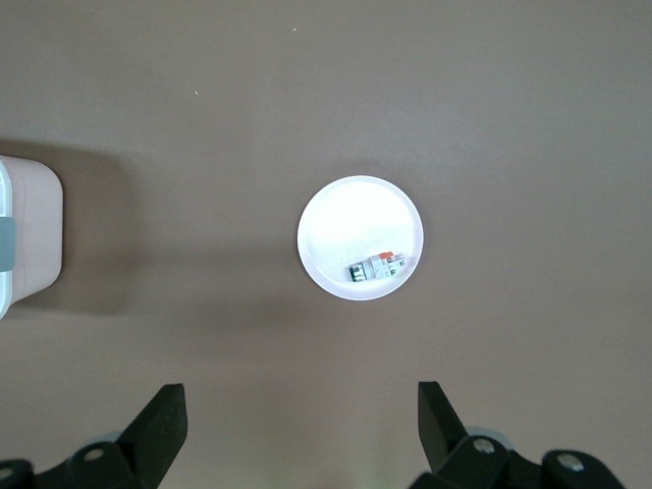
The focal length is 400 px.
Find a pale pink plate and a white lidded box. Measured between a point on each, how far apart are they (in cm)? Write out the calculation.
Pale pink plate: pixel (346, 213), depth ≈ 58.5 cm
White lidded box: pixel (25, 234), depth ≈ 50.1 cm
Difference across the image ≈ 41.7 cm
Depth difference = 58.5 − 50.1 = 8.4 cm
Total distance = √(difference across the image² + depth difference²) = √(41.7² + 8.4²) = 42.5 cm
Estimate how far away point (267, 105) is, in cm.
57.2
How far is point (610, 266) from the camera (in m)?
0.593
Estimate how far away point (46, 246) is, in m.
0.555
